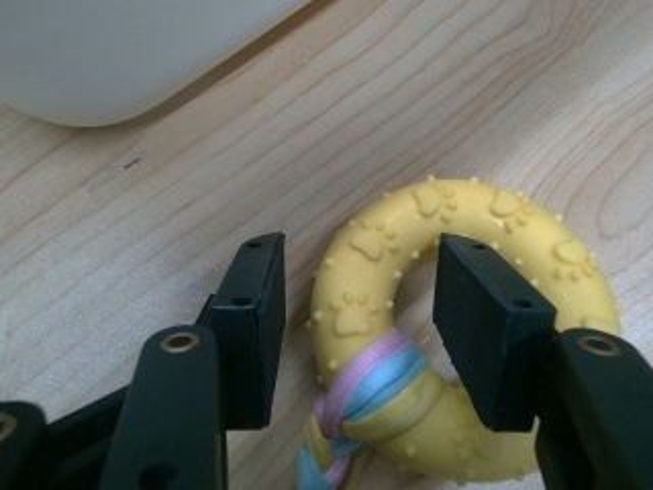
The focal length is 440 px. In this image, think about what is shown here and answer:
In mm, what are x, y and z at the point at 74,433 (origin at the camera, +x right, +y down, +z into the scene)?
(-35, 27, 61)

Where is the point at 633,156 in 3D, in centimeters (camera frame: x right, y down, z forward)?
(9.2, -2.7, 13.4)

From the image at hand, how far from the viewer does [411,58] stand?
14.3 centimetres

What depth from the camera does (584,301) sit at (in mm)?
87

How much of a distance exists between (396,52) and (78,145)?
10.3cm

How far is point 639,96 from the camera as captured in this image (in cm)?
14.1

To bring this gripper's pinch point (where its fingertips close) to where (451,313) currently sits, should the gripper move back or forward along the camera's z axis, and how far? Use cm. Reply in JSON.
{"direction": "back", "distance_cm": 2.7}

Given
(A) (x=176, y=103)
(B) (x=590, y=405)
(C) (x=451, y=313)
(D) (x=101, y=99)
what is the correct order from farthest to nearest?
(A) (x=176, y=103)
(D) (x=101, y=99)
(C) (x=451, y=313)
(B) (x=590, y=405)

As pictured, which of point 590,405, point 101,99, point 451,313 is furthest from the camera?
point 101,99

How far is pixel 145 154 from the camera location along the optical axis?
0.129 m

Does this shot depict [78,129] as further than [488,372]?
Yes

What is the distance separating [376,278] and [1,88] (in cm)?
10.4

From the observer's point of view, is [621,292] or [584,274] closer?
[584,274]

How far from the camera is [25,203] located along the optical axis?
12.3 cm

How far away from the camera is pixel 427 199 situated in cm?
9.3

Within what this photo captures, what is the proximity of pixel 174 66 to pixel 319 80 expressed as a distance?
0.044m

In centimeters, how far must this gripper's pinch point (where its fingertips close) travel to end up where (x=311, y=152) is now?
4.1

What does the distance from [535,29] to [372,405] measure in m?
0.136

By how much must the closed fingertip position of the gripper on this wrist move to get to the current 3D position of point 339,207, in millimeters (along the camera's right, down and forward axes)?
(-4, -18, 12)

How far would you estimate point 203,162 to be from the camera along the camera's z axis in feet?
0.424

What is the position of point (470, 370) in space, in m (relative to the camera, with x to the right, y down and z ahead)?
(0.026, 0.023, 0.080)

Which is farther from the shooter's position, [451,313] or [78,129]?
[78,129]

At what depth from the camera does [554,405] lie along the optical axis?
6.6 cm

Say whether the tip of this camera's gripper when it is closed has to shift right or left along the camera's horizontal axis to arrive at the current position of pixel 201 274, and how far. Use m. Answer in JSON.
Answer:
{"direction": "left", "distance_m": 0.041}

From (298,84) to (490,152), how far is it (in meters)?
0.062

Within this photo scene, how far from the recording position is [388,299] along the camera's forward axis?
90 millimetres

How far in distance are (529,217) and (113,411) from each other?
0.084 metres
